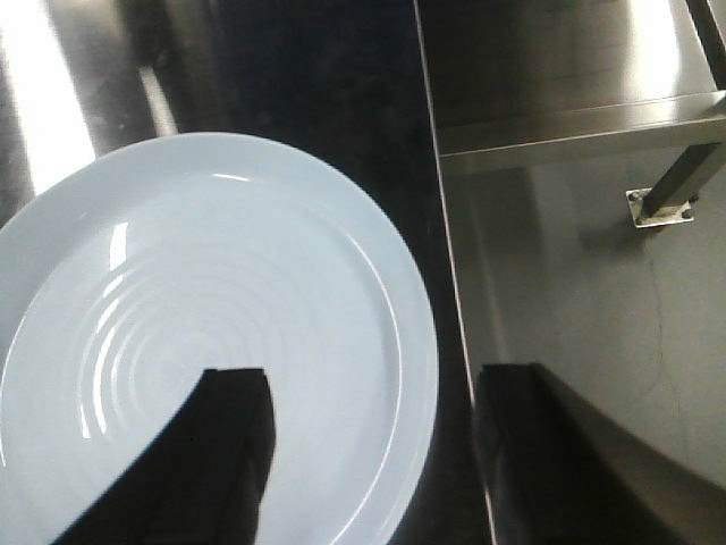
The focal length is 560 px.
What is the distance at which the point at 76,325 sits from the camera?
0.218 meters

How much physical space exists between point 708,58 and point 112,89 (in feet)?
2.287

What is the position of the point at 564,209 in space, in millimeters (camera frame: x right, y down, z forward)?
(372, -85, 1060)

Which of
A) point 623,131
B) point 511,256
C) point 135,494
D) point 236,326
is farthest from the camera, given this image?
point 511,256

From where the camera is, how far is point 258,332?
208 millimetres

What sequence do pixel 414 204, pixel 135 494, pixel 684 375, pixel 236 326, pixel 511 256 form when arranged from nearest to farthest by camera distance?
pixel 135 494 < pixel 236 326 < pixel 414 204 < pixel 684 375 < pixel 511 256

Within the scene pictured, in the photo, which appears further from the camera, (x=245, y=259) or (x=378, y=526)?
(x=245, y=259)

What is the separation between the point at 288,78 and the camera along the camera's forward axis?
26.1 cm

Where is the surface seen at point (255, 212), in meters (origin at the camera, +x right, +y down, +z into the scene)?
(-0.043, -0.017, 0.228)

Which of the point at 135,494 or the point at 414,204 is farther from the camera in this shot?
the point at 414,204

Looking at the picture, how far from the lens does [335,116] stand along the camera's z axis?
0.250 m

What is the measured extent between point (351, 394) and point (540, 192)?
0.961 m

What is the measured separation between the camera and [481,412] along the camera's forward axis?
0.340ft

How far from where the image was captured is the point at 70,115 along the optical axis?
0.266m

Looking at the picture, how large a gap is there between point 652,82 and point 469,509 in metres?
0.658

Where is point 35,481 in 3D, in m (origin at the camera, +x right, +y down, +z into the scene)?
(-0.112, 0.077, 0.196)

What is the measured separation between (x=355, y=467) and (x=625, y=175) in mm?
1022

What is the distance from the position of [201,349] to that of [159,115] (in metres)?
0.116

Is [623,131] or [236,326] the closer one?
[236,326]

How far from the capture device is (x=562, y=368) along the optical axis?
0.956 m

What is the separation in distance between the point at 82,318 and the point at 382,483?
128 mm

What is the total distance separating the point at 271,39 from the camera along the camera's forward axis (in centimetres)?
27.0

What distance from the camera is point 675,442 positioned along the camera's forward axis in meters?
0.884
